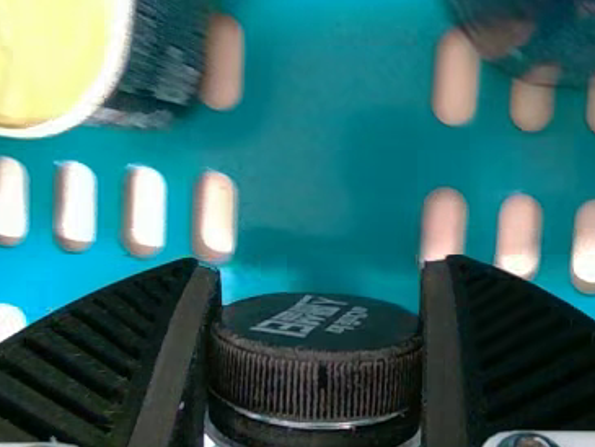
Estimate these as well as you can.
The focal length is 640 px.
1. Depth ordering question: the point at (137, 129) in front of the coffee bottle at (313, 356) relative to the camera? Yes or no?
No.
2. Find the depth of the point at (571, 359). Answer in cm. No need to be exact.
Approx. 9 cm.
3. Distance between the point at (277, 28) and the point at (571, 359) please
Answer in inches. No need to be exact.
Approx. 4 in.
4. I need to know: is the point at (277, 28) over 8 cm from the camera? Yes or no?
Yes.
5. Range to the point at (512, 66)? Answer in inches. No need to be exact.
Approx. 5 in.
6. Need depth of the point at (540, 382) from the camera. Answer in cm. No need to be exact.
Approx. 8 cm.
